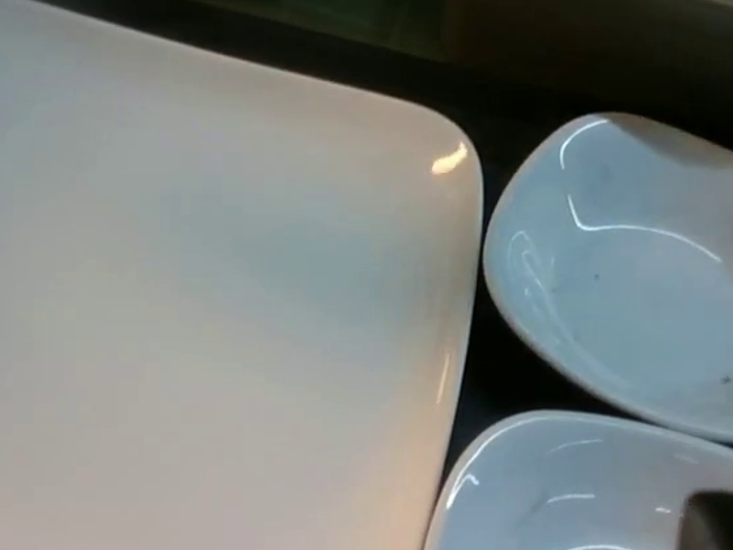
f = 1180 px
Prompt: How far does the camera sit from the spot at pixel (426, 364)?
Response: Roughly 39.3 centimeters

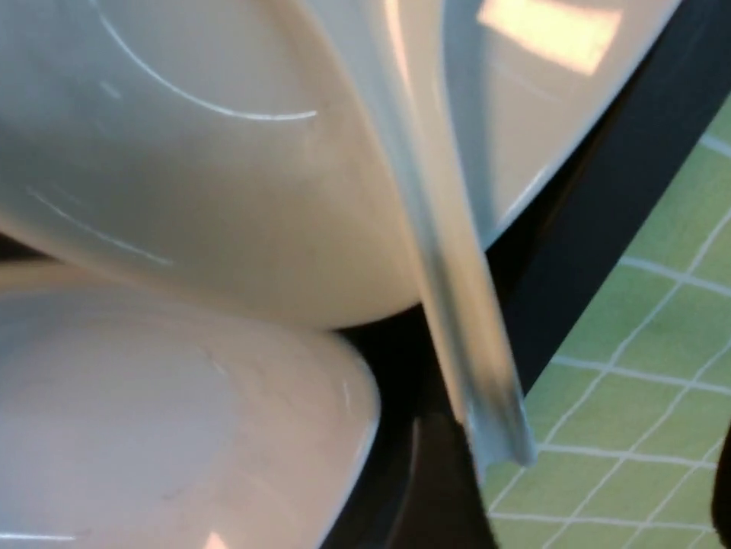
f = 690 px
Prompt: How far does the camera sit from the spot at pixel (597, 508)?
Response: Roughly 26.6 centimeters

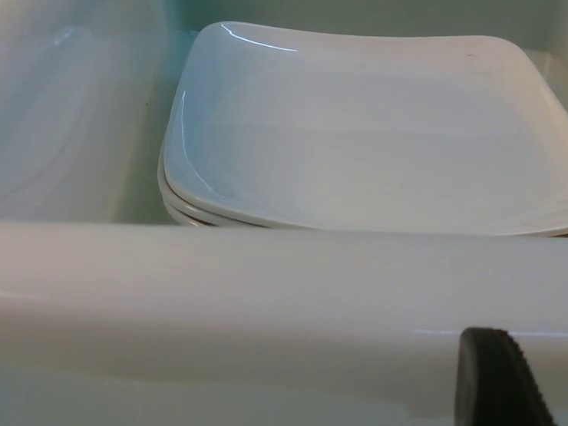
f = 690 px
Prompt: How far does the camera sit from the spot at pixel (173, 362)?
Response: Roughly 12.9 centimeters

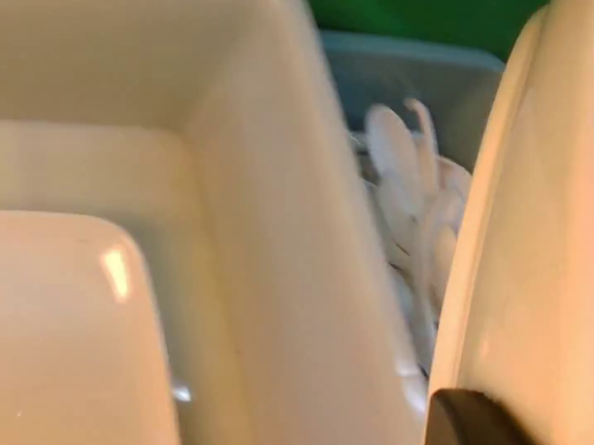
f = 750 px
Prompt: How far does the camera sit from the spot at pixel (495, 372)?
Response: Roughly 11.2 centimeters

